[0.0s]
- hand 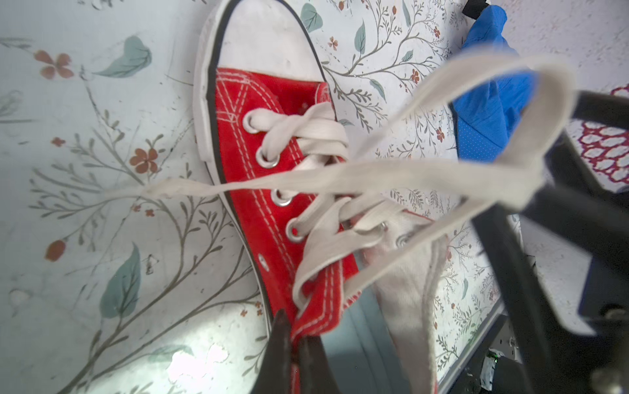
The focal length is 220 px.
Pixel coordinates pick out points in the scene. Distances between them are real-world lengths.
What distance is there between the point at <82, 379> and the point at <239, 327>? 66 millimetres
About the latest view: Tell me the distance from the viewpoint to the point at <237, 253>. 127 millimetres
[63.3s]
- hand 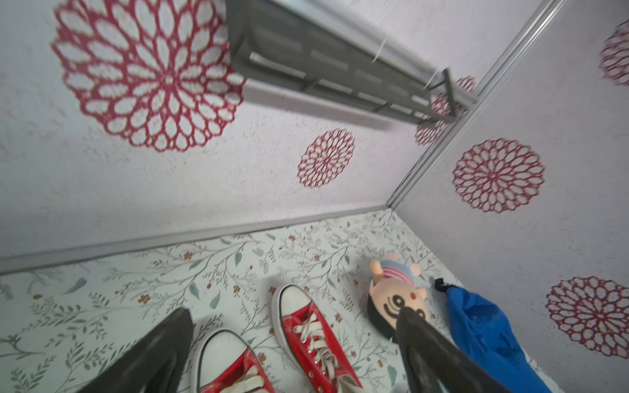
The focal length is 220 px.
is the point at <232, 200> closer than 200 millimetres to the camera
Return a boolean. false
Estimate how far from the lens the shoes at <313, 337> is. 355 millimetres
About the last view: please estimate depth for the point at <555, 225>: 582 millimetres
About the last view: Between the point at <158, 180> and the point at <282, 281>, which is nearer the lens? the point at <158, 180>
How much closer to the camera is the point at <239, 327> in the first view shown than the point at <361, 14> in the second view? 210 millimetres
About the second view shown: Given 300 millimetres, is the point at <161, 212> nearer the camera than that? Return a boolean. false
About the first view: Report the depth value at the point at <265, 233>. 89 millimetres
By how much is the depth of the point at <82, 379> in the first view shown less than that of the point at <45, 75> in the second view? 127 millimetres
